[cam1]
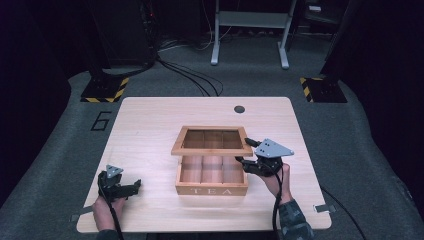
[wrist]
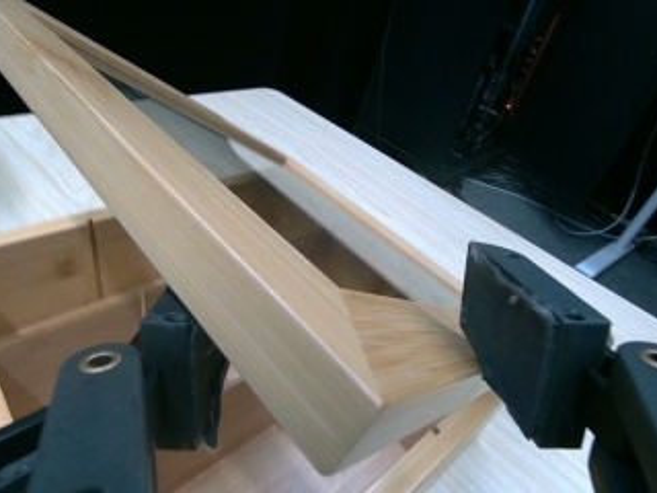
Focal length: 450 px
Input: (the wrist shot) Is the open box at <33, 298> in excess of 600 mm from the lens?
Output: No.
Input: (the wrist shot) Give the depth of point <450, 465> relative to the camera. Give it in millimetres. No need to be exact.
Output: About 268 mm from the camera.
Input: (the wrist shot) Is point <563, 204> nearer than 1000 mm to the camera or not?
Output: No.
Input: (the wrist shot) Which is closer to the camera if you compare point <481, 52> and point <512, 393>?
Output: Looks like point <512, 393>.
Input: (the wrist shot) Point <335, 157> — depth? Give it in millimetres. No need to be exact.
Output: Somewhere near 562 mm.
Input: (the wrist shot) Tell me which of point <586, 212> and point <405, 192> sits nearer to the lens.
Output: Going with point <405, 192>.
